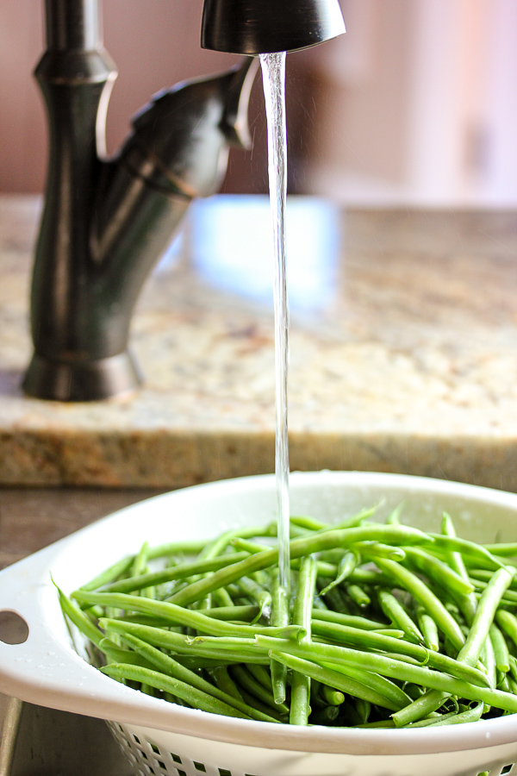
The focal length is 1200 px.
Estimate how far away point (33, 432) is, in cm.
67.9
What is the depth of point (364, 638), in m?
0.470
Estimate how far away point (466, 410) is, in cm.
72.2
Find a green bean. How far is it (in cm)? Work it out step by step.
Pixel: (300, 551)
Endpoints: (171, 600), (426, 535)
Span in the image = sqrt((426 - 171)^2 + (600 - 535)^2) = 263 px
Physical span: about 11.5 cm
Distance from the camera = focal length * physical span / span in the image = 1200 * 11.5 / 263 = 52.5 cm
